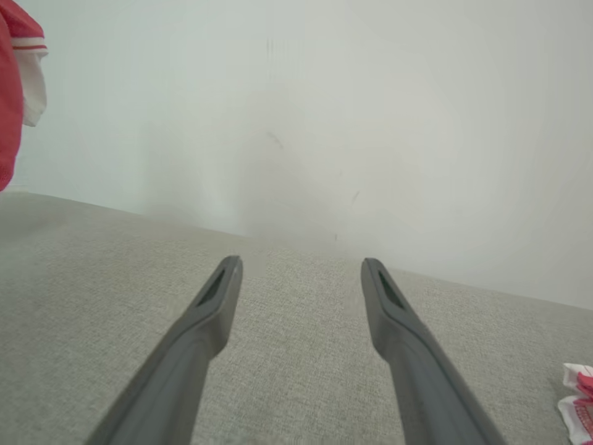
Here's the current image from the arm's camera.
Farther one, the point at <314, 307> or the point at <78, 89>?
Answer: point at <78, 89>
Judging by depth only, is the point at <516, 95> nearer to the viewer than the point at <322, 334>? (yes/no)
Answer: No
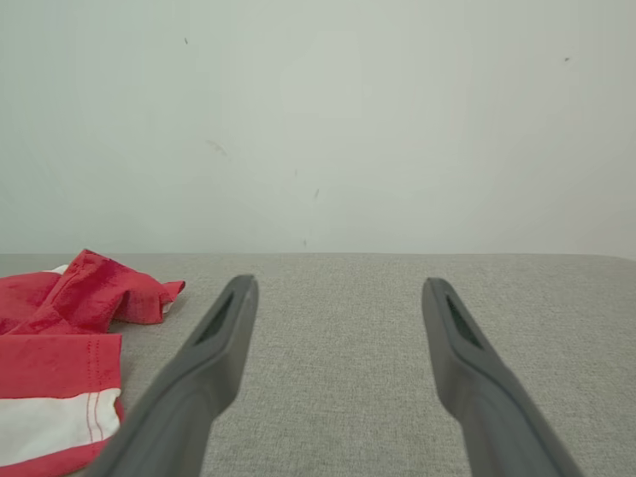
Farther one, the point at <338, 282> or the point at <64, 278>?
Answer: point at <338, 282>
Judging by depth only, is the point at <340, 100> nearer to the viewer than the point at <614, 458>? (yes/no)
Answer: No
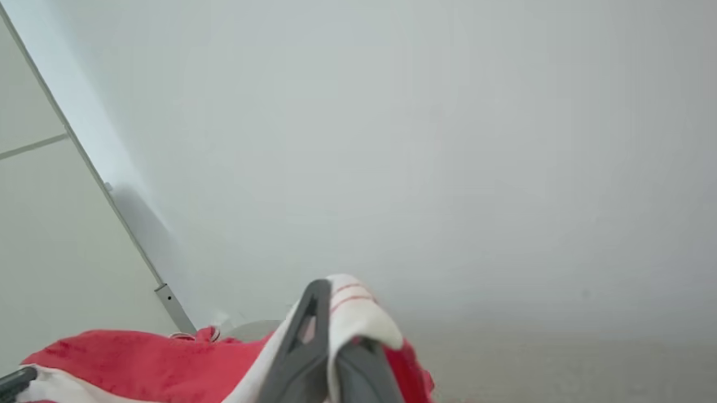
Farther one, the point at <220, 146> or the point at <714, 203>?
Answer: point at <220, 146>
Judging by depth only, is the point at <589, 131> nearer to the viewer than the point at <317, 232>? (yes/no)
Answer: Yes
